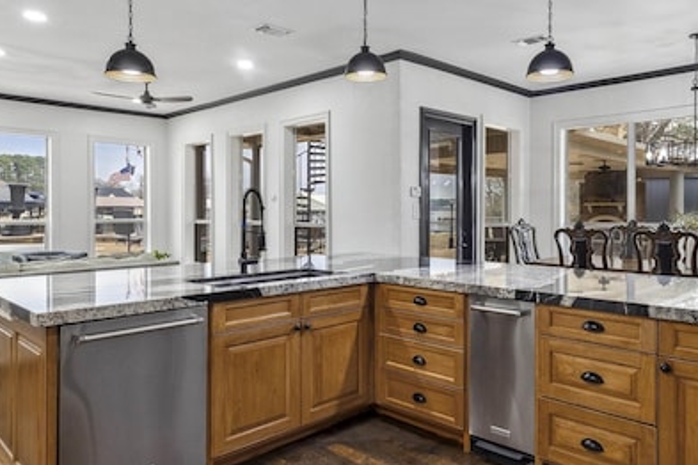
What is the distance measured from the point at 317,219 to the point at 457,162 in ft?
5.86

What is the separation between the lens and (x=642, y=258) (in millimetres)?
4692

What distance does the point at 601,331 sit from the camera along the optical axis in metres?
2.36

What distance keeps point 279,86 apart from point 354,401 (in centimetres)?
447

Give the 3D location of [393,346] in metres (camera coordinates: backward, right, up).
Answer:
(-3.32, 0.27, -0.67)

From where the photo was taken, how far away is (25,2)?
14.2ft

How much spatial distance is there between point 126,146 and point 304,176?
3.48 meters

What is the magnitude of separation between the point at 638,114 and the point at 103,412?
5926 mm

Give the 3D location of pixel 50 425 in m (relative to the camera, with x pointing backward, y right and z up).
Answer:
(-2.27, -1.12, -0.72)

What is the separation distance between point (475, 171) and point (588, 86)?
1772mm

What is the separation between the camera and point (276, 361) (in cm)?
296

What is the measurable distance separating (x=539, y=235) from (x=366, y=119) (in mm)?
2786

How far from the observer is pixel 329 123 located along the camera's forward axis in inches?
238

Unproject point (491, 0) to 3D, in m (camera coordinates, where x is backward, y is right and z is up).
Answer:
(-4.01, 1.06, 1.72)

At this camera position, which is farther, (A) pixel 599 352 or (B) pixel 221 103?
(B) pixel 221 103

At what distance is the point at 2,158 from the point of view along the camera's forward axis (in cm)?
777

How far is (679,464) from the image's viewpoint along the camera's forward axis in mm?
2149

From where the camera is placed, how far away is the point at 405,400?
326 cm

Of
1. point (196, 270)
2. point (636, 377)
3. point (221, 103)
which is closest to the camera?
point (636, 377)

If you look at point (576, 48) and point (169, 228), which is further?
point (169, 228)

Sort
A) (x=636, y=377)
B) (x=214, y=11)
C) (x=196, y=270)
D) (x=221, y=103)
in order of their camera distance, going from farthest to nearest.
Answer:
(x=221, y=103)
(x=214, y=11)
(x=196, y=270)
(x=636, y=377)

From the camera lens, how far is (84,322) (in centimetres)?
230

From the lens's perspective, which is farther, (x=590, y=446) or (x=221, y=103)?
(x=221, y=103)
